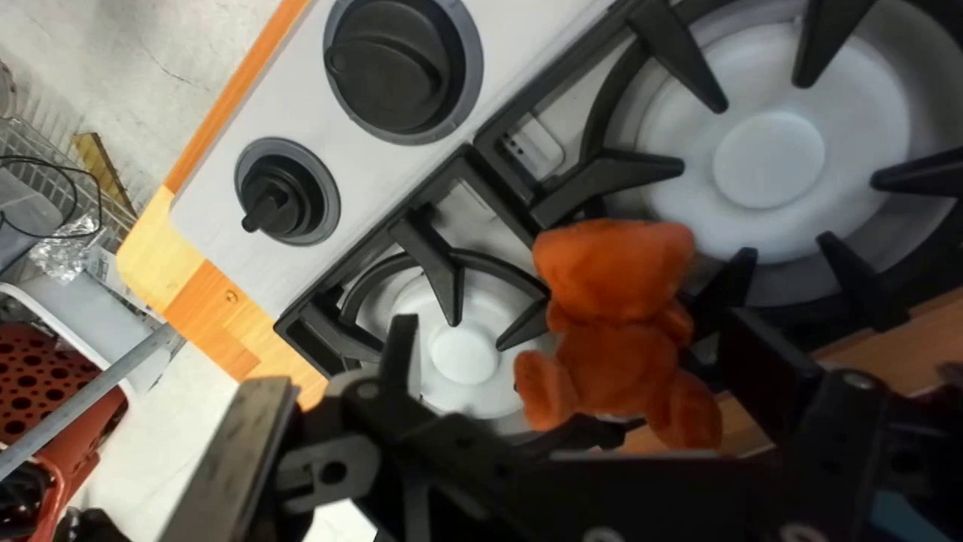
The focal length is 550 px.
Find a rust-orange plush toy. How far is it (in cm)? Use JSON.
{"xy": [610, 262], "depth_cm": 16.5}
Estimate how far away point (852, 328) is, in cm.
18.0
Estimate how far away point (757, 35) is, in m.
0.153
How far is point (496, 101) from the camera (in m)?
0.190
